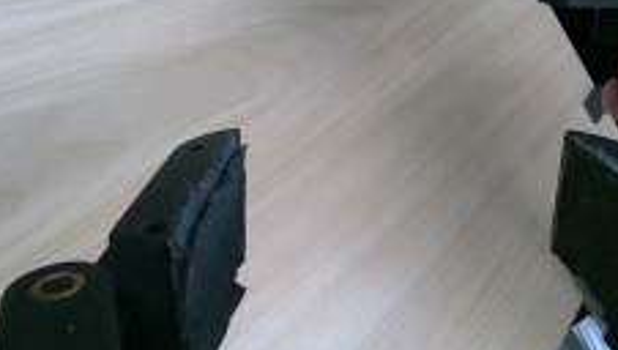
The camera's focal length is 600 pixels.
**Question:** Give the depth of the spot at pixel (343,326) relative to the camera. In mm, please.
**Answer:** From where the picture was taken, the spot at pixel (343,326) is about 275mm away.

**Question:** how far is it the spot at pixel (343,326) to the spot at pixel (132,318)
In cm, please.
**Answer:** The direct distance between the spot at pixel (343,326) and the spot at pixel (132,318) works out to 21.1cm.

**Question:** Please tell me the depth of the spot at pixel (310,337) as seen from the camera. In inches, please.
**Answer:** The distance from the camera to the spot at pixel (310,337) is 10.4in.

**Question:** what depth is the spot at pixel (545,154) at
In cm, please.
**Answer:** The spot at pixel (545,154) appears at a camera distance of 42.6cm.

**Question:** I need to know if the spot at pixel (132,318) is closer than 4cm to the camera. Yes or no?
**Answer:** No

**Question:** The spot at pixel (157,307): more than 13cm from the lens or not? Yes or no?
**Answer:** No

